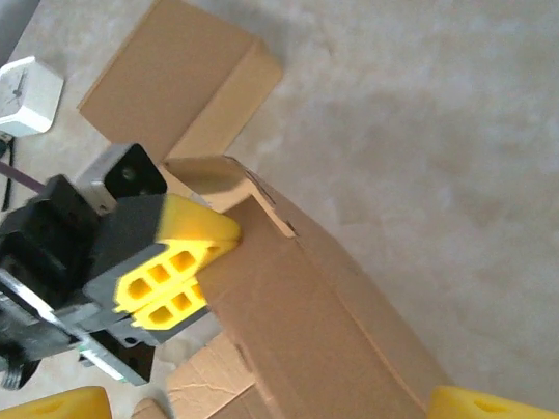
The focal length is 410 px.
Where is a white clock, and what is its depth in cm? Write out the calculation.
Pixel: (25, 93)
Edges: (13, 135), (37, 60)
Apparent span = sqrt((37 - 13)**2 + (135 - 60)**2) = 79 px
Real span ~ 10.1 cm
Distance from the camera = focal length * real span / apparent span = 410 * 10.1 / 79 = 52.4 cm
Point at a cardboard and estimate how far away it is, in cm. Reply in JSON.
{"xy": [187, 80], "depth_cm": 36.3}
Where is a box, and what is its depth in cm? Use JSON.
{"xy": [345, 378], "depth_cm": 14.6}
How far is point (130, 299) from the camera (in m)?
0.180
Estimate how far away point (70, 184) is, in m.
0.205
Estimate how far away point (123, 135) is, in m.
0.382
